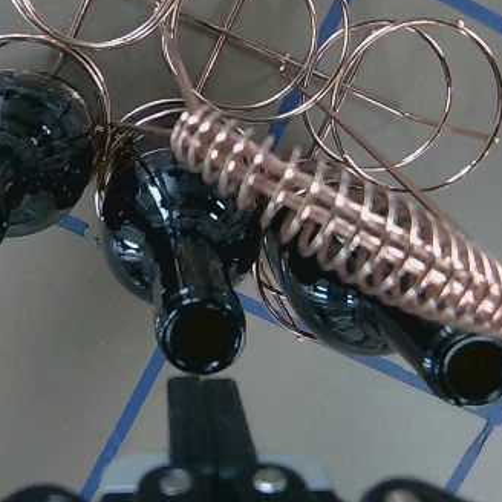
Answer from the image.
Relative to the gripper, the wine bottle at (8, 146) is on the left.
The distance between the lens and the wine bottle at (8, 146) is twenty-five centimetres.
